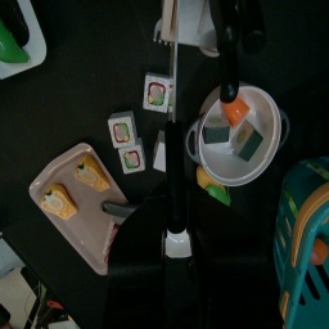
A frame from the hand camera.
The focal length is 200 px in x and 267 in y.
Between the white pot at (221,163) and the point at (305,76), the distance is 160 millimeters.
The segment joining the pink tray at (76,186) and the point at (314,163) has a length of 410 millimeters.
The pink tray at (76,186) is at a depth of 370 millimeters.
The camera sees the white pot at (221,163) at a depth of 329 millimeters.
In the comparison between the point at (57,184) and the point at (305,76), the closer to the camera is the point at (305,76).
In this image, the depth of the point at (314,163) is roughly 326 millimeters.
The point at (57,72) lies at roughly 297 millimeters from the camera.
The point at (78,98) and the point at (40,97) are 60 millimeters apart.
